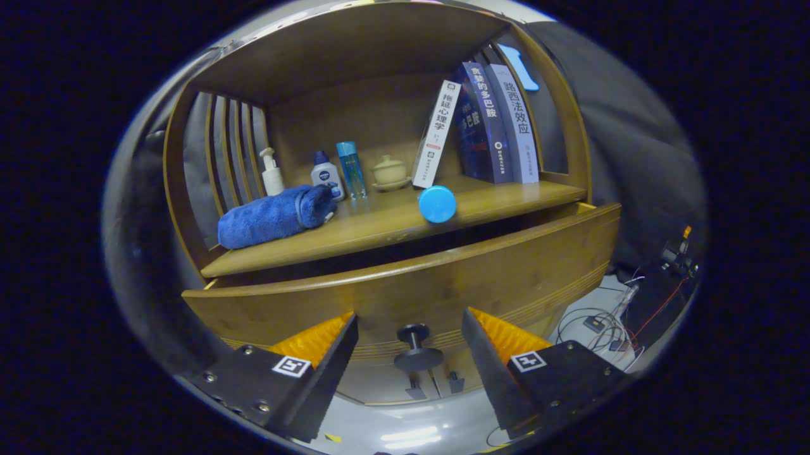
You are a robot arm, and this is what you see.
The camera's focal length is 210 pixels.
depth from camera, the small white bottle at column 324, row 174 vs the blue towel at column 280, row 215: farther
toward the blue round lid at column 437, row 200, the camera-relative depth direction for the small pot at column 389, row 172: closer
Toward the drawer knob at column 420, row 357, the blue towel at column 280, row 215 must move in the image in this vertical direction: down.
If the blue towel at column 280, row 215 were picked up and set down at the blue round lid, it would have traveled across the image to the right.
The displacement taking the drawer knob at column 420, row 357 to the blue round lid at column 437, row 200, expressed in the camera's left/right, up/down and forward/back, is 16 millimetres to the right, 130 millimetres up and 50 millimetres forward.
